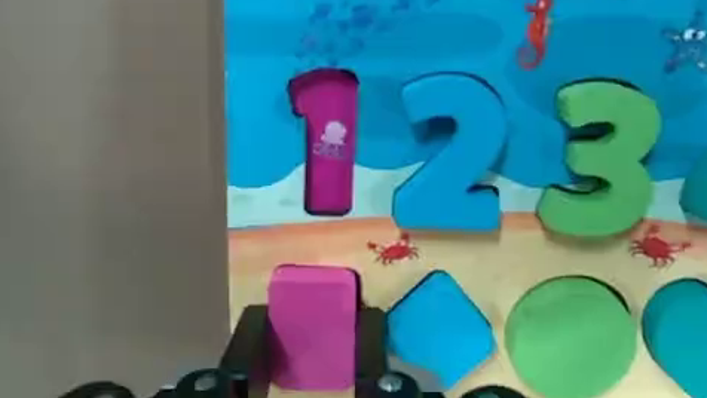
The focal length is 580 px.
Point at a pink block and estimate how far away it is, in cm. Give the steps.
Pixel: (312, 328)
Edges: (313, 266), (313, 391)
Apparent size = 391 - 266 = 125 px
Real size ≈ 3.4 cm
Depth = focal length * real size / apparent size = 580 * 3.4 / 125 = 15.8 cm
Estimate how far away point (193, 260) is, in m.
0.159
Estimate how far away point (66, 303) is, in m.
0.163
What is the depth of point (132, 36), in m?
0.145
